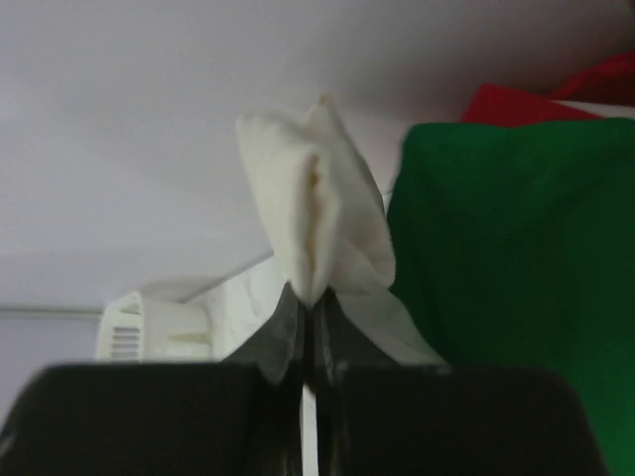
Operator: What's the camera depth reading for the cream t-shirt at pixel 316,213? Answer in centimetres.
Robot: 13 centimetres.
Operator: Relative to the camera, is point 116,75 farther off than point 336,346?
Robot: Yes.
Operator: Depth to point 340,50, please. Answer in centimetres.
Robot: 28 centimetres.
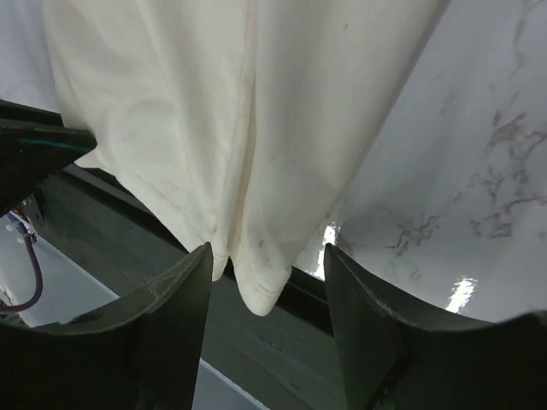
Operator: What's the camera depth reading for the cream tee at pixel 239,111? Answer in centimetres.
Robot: 14 centimetres.
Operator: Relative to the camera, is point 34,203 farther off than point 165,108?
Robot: Yes.
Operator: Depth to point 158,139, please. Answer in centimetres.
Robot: 18 centimetres.
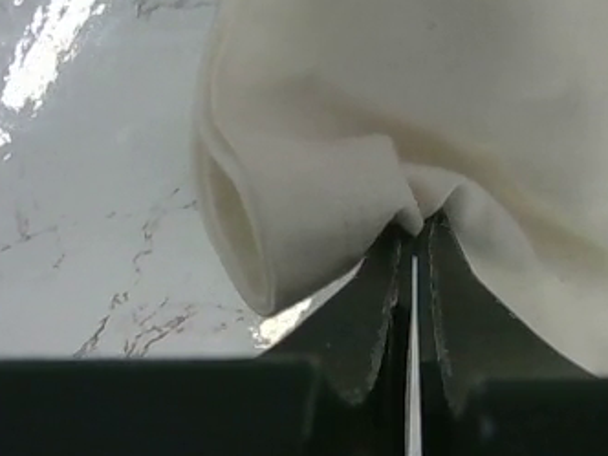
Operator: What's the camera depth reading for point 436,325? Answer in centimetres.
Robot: 9 centimetres.
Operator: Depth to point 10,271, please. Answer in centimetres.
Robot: 16 centimetres.
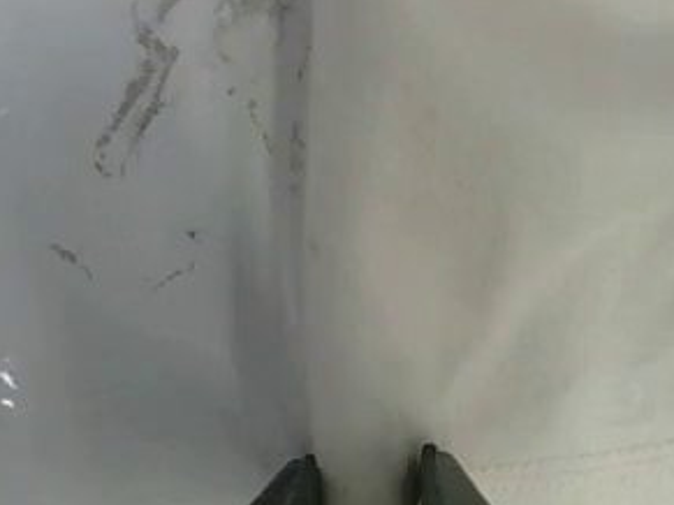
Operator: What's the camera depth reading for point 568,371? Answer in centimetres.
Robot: 15 centimetres.
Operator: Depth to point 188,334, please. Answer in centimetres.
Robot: 13 centimetres.
